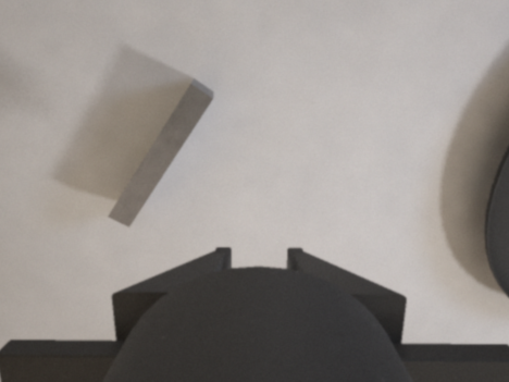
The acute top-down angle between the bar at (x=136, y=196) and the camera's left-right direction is 55°.
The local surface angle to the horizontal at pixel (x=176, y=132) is 0°.
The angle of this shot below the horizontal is 64°.
